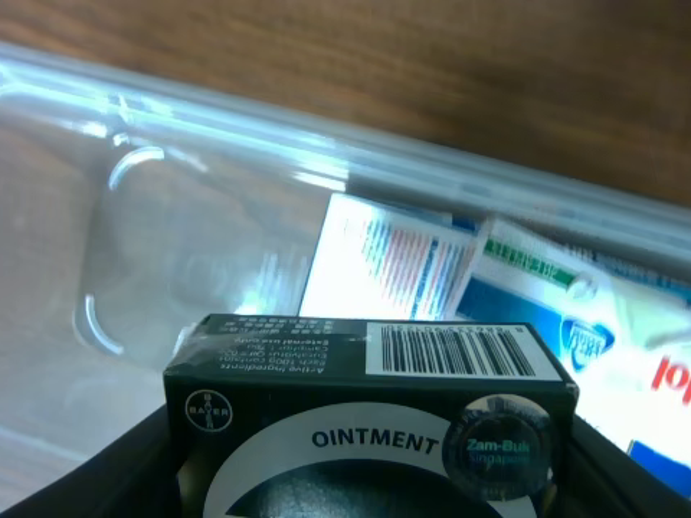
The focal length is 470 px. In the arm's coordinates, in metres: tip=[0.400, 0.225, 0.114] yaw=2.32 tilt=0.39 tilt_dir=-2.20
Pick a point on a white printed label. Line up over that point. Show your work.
White printed label: at (472, 351)
Spot straight below the gripper: (366, 428)
Error right in the image ≈ 0.019 m
Error up in the image ≈ 0.019 m
Image right, in the arm's axes = (cos(yaw), sin(yaw)) = (cos(2.32), sin(2.32)) = (-0.681, 0.732)
Image up, in the arm's axes = (-sin(yaw), cos(yaw)) = (-0.732, -0.681)
Move = error right × image right + error up × image up = 0.019 × (-0.681, 0.732) + 0.019 × (-0.732, -0.681) = (-0.027, 0.001) m
Goal = tip + move = (0.400, 0.225) + (-0.027, 0.001) = (0.373, 0.226) m
Distance to move = √((-0.027)² + 0.001²) = 0.027 m
Already lined up (within 0.02 m)? 0.027 ≥ 0.02, so no
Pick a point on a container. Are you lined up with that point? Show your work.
Container: at (146, 184)
Spot straight below the gripper: (366, 428)
Error right in the image ≈ -0.115 m
Error up in the image ≈ 0.062 m
Image right, in the arm's axes = (cos(yaw), sin(yaw)) = (cos(2.32), sin(2.32)) = (-0.681, 0.732)
Image up, in the arm's axes = (-sin(yaw), cos(yaw)) = (-0.732, -0.681)
Move = error right × image right + error up × image up = -0.115 × (-0.681, 0.732) + 0.062 × (-0.732, -0.681) = (0.033, -0.126) m
Goal = tip + move = (0.400, 0.225) + (0.033, -0.126) = (0.433, 0.099) m
Distance to move = √(0.033² + (-0.126)²) = 0.130 m
Lined up (within 0.02 m)? 0.130 ≥ 0.02, so no
